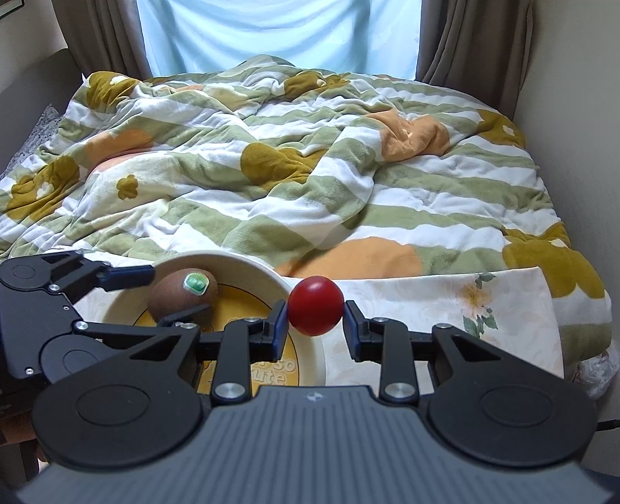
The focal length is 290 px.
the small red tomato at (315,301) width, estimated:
25 millimetres
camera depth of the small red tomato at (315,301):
128 millimetres
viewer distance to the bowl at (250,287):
231 millimetres
